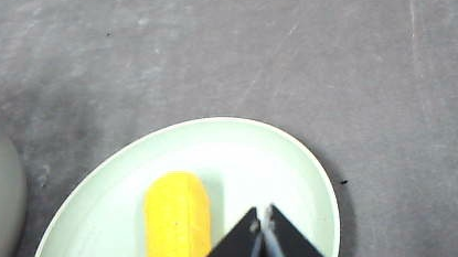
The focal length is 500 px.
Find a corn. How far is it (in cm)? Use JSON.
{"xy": [176, 229], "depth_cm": 29.6}
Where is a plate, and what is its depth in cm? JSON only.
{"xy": [289, 159], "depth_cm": 34.2}
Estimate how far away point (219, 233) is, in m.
0.33
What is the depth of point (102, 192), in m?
0.36
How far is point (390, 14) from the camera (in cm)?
44.4
